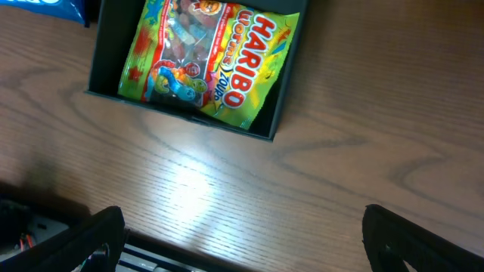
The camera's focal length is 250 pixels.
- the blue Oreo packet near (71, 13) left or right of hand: Left
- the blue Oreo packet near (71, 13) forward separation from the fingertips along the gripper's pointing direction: 265 millimetres
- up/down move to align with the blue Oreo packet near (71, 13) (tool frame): 83 millimetres up
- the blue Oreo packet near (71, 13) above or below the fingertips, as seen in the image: Above
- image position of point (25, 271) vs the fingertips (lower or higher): Lower
